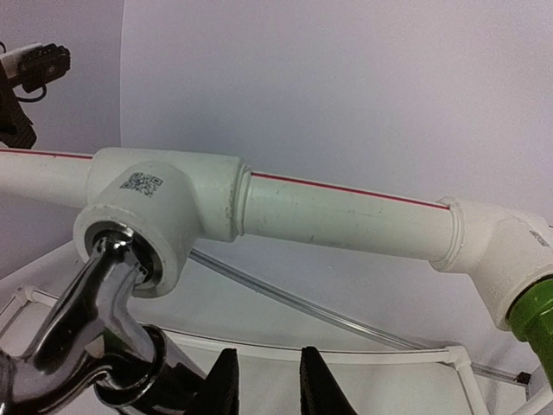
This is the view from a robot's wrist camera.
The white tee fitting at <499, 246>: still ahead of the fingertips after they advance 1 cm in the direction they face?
Yes.
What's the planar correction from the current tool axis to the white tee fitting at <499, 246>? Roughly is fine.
Right 10 cm, then up 3 cm.
